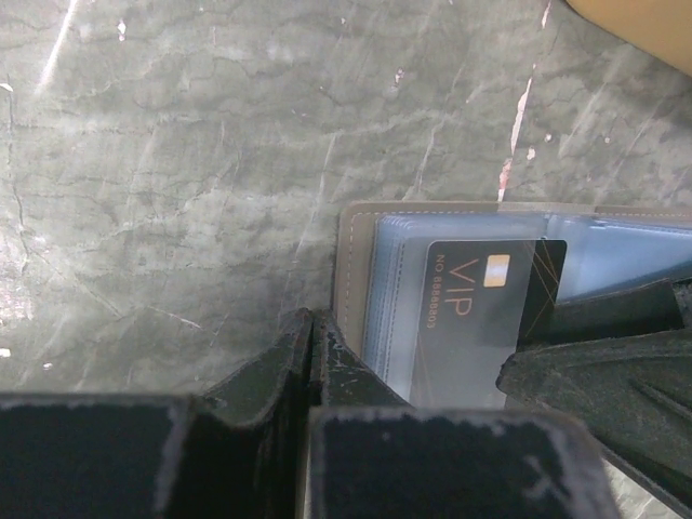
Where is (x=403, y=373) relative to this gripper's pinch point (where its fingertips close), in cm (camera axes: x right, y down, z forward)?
(2.9, 2.0, 0.6)

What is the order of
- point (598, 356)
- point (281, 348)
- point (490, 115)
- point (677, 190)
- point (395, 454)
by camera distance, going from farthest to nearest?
point (677, 190), point (490, 115), point (598, 356), point (281, 348), point (395, 454)

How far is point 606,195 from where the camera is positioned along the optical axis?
18.7cm

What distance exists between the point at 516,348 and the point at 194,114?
0.132 meters

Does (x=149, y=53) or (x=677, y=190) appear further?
(x=677, y=190)

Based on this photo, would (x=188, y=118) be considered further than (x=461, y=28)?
No

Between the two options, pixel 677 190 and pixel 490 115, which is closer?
pixel 490 115

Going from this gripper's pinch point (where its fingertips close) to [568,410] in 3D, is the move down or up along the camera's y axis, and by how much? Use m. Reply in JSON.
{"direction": "down", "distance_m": 0.026}

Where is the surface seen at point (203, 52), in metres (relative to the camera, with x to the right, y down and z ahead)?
(-0.037, -0.054, 0.120)

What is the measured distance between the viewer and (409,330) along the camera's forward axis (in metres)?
0.151

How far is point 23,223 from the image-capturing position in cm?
11.5

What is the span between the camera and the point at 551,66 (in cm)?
16.0

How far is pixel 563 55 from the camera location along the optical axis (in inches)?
6.34

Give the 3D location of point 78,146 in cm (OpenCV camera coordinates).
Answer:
(-6.7, -2.8, 11.5)

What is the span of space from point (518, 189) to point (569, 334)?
5.5cm

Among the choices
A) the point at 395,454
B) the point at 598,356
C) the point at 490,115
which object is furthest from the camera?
the point at 490,115

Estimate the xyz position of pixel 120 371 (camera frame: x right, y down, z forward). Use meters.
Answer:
(-0.066, 0.033, 0.135)

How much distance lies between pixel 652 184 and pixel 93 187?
207 millimetres

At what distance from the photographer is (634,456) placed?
0.432 feet

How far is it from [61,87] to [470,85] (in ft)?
0.385

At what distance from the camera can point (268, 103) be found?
0.129 meters

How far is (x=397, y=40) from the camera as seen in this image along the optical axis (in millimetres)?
138

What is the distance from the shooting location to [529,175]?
0.170 metres

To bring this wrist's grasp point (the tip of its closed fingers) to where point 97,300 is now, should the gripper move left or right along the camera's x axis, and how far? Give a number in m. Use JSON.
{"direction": "left", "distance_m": 0.059}

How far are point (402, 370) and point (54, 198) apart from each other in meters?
0.113

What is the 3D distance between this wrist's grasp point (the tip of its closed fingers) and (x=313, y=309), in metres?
0.004

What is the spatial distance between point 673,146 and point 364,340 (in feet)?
0.497
